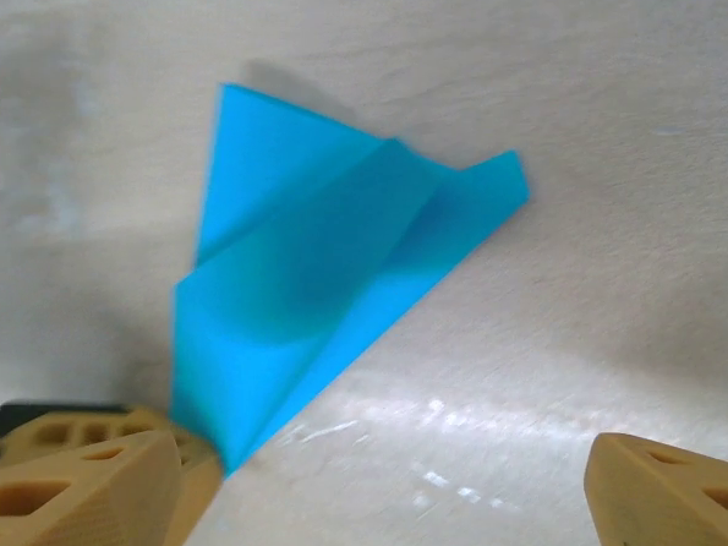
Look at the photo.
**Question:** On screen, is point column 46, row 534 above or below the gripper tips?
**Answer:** Point column 46, row 534 appears below the gripper tips in the frame.

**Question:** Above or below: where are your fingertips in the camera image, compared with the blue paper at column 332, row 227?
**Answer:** In the camera image, the fingertips are below the blue paper at column 332, row 227.

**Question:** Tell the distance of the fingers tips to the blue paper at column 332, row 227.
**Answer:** It measures 0.056m.

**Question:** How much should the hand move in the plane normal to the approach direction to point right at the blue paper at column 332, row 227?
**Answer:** You'd move 0.013m left and 0.030m up.

